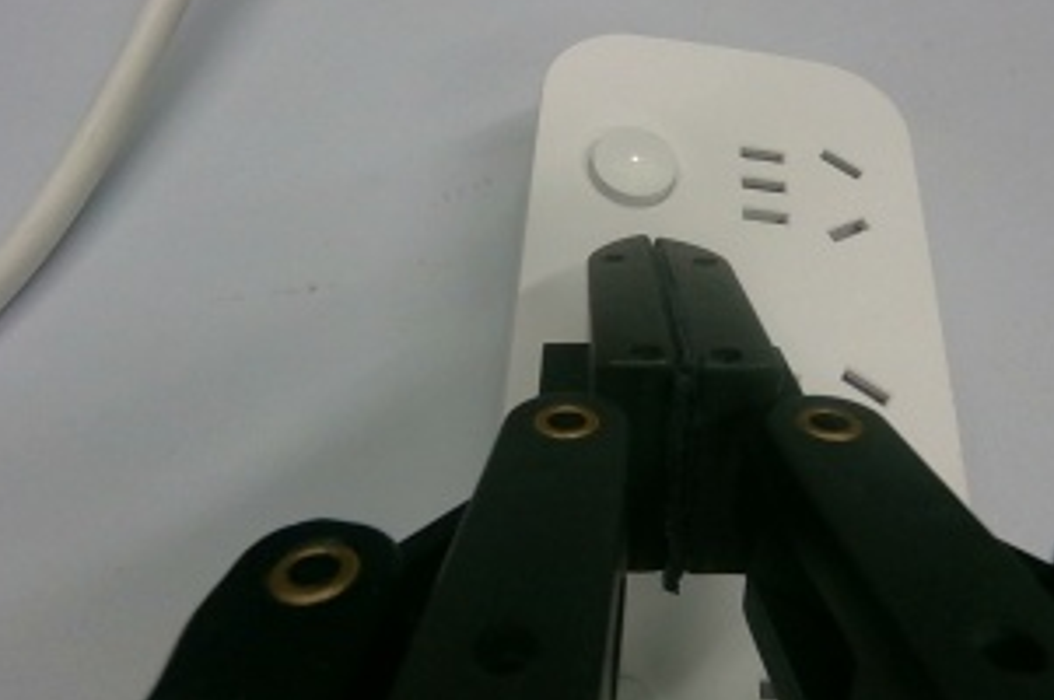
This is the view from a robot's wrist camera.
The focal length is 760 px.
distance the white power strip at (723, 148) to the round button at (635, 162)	1.7cm.
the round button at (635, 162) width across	1.5cm.
